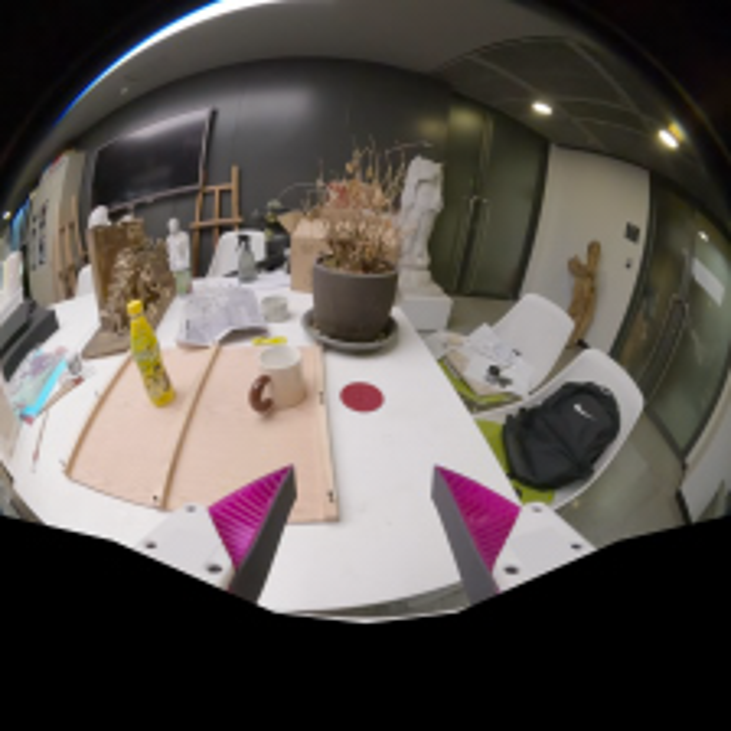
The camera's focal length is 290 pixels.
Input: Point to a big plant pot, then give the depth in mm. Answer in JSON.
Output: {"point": [354, 305], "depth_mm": 669}
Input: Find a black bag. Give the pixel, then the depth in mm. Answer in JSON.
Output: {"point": [556, 432], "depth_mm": 763}
